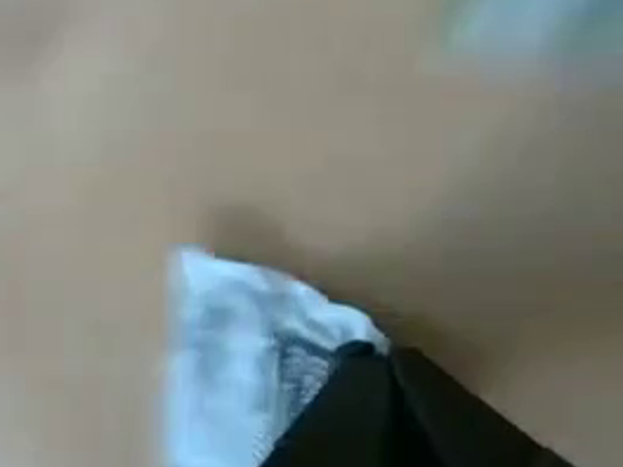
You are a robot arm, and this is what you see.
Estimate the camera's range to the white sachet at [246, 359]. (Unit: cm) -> 13.0
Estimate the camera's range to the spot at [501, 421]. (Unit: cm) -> 7.9
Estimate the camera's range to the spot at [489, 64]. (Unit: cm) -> 10.1
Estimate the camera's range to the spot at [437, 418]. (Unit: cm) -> 8.1
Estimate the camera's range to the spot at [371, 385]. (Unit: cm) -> 8.9
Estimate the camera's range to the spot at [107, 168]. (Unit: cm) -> 14.8
